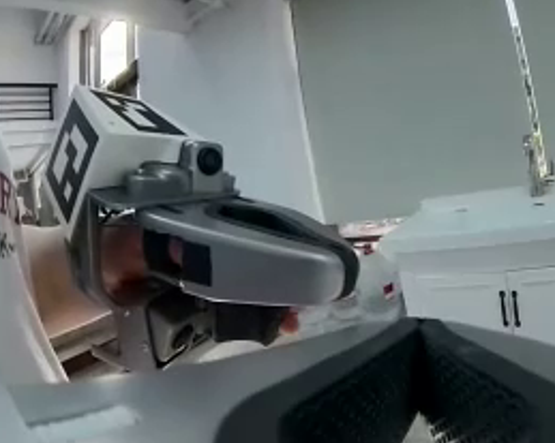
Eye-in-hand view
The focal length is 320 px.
The distance between the lens and the spot at column 283, row 60 is 2.58 metres.
Relative to the spot at column 414, row 281, the spot at column 191, row 41 is further back by 2.24 metres.
The spot at column 298, row 150 lies at roughly 2.68 metres from the camera.
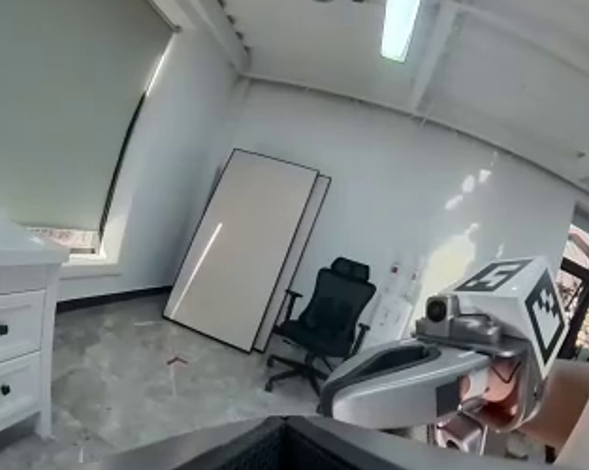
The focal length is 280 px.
The distance between the lens and the spot at column 46, row 294 is 0.74 metres.
Relative to the spot at column 79, row 151, the spot at column 168, row 275 is further back by 1.28 metres.
The spot at column 66, row 153 lies at roughly 1.79 metres from the camera.
